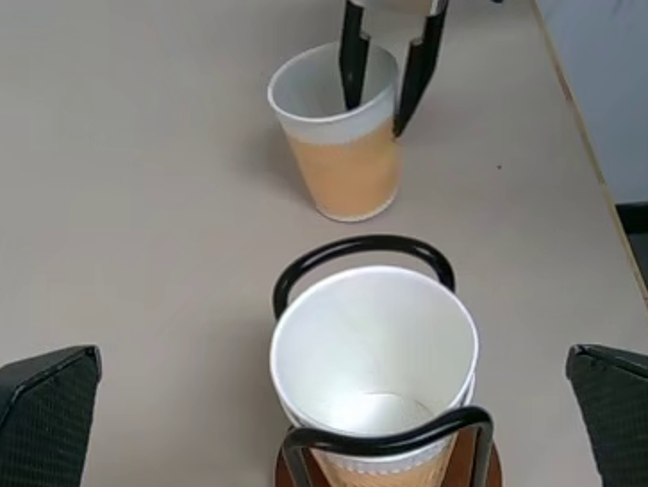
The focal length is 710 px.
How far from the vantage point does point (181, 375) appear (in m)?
0.38

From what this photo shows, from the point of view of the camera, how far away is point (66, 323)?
410 millimetres

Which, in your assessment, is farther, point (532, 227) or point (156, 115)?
point (156, 115)

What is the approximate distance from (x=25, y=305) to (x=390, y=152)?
24.0 cm

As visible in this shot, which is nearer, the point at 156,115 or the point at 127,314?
the point at 127,314

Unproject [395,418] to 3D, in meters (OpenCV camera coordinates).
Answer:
(0.032, 0.078, 0.313)

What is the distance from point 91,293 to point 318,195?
15.1 centimetres

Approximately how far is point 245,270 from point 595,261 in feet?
0.65

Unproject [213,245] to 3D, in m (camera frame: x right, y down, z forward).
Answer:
(-0.069, 0.001, 0.438)

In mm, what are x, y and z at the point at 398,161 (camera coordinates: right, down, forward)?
(43, -48, 431)

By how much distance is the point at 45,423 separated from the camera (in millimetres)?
78

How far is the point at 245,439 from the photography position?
34.8 centimetres

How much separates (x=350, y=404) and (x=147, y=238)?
0.652ft

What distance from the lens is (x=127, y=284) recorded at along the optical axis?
16.72 inches

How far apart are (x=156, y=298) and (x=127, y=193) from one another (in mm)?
98

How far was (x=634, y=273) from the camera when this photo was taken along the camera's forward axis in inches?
15.57

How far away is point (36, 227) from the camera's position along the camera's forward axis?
1.533ft

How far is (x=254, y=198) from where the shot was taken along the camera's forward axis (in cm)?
45.9

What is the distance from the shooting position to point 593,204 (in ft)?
1.40

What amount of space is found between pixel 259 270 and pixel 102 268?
102 mm
